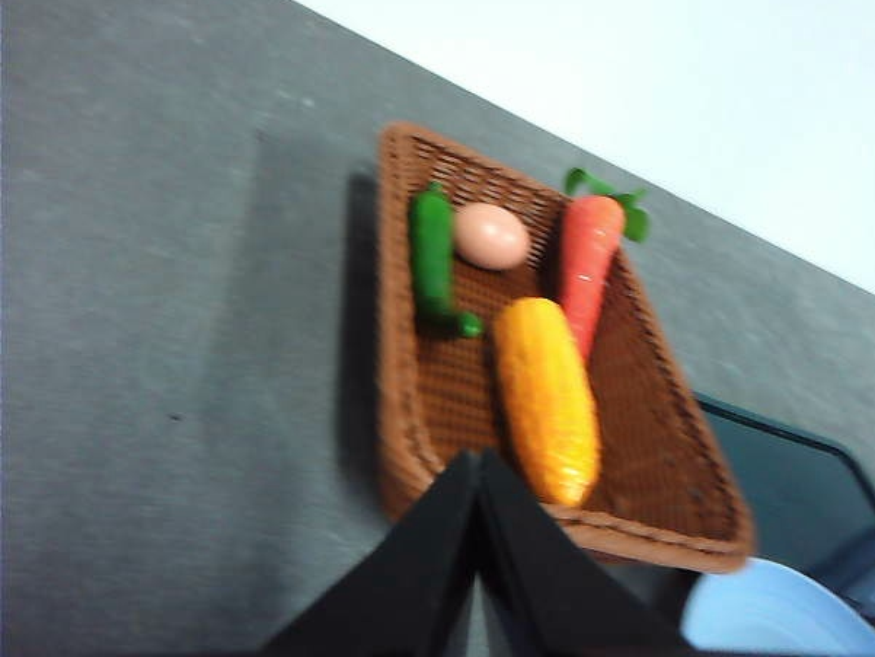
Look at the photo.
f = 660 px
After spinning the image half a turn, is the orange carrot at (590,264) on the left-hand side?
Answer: yes
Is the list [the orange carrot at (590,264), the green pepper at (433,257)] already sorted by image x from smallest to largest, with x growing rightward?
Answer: no
